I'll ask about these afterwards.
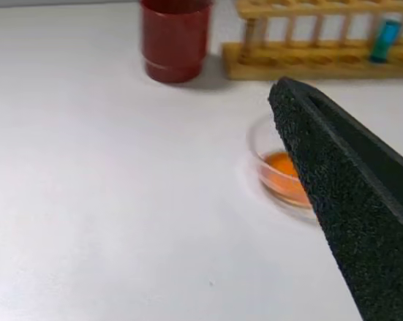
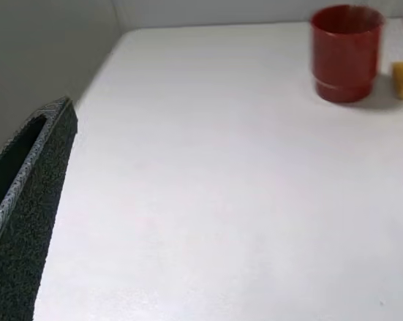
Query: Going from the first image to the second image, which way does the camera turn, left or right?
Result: left
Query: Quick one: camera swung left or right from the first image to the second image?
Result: left
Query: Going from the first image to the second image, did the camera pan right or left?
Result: left
